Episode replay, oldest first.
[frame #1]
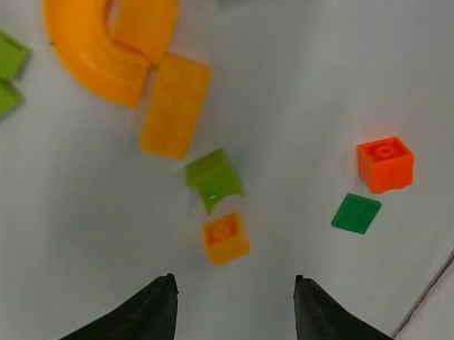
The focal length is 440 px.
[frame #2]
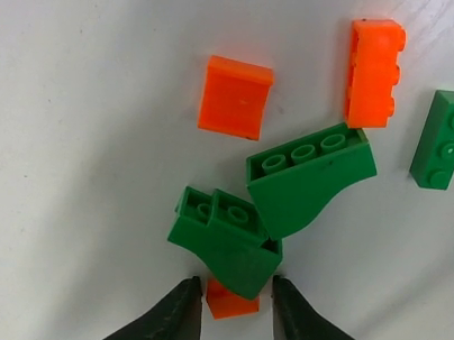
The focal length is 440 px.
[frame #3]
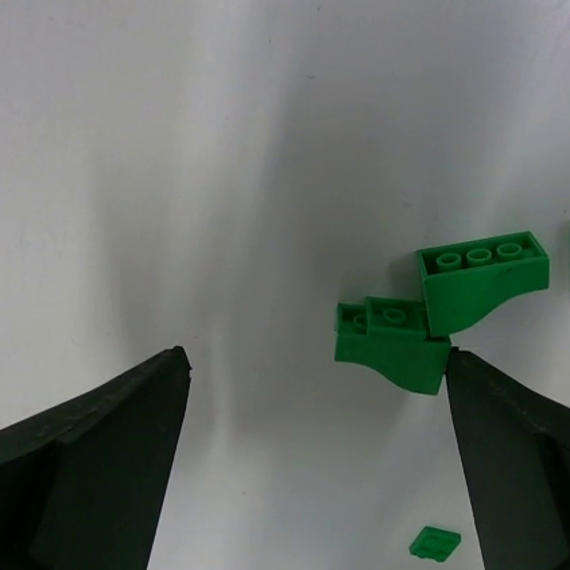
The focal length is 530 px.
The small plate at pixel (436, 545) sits 21.2 centimetres from the camera.
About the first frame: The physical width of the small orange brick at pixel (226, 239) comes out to 1.7 centimetres.
